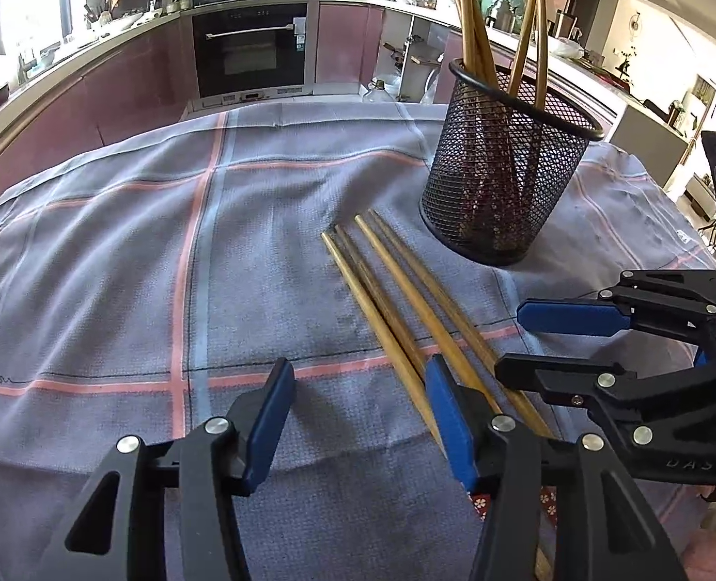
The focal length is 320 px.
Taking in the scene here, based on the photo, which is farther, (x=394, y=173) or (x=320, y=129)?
(x=320, y=129)

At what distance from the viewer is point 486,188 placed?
145 mm

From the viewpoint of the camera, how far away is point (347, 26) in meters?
1.574

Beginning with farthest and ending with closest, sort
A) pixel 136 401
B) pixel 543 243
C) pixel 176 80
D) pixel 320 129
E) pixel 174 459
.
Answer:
pixel 176 80
pixel 320 129
pixel 543 243
pixel 136 401
pixel 174 459

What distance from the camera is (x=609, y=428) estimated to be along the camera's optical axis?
0.069 m

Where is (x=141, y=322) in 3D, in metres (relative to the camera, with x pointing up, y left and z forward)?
(-0.016, 0.104, 0.127)

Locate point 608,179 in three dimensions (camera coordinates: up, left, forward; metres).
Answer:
(0.130, -0.297, 0.274)

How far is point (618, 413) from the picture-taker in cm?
7.0

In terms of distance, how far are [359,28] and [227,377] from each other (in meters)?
2.332

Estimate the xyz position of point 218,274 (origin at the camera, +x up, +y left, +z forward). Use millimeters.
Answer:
(8, 70, 149)

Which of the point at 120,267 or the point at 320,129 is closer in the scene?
the point at 120,267

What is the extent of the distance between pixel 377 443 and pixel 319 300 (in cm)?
7.0

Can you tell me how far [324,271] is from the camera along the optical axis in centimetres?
15.8

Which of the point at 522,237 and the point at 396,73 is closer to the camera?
the point at 522,237

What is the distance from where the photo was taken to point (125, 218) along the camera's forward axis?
16.2cm

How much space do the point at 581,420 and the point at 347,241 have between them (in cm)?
15.9

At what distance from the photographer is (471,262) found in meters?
0.171

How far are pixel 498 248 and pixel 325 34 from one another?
2.218 m

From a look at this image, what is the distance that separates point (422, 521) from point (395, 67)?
6.731ft

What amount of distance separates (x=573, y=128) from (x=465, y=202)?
7.1cm

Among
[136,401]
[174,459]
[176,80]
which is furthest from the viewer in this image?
[176,80]

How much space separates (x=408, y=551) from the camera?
0.287 feet

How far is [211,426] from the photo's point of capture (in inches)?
2.88
